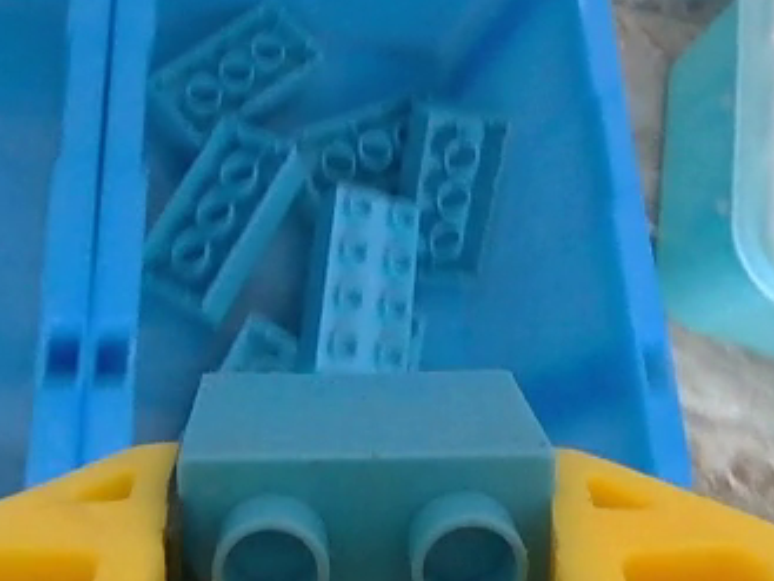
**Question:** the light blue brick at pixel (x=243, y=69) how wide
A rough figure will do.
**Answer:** 0.04 m

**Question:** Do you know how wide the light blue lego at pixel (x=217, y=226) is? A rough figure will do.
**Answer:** 0.04 m

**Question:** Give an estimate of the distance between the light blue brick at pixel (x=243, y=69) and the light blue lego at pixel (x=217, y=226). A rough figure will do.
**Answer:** 0.07 m

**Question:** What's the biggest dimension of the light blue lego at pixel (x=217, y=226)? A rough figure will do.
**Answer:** 0.07 m

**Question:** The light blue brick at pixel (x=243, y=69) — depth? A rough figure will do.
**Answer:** 0.35 m

